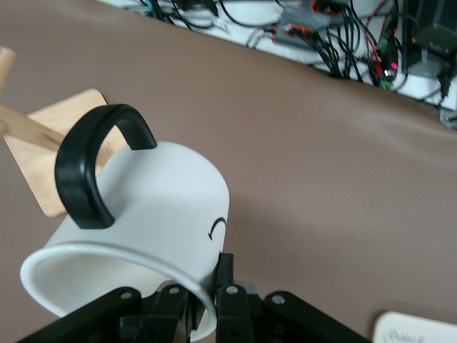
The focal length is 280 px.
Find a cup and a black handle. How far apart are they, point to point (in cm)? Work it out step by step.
Cup: at (143, 226), depth: about 12.9 cm
Black handle: at (76, 155), depth: about 10.5 cm
Gap in the image plane: about 3.7 cm
Depth gap = 12.9 - 10.5 = 2.4 cm
Total distance = sqrt(gap in the image plane^2 + depth gap^2) = sqrt(3.7^2 + 2.4^2) = 4.4 cm
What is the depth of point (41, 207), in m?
0.433
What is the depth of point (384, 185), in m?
0.558
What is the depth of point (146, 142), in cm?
16.0
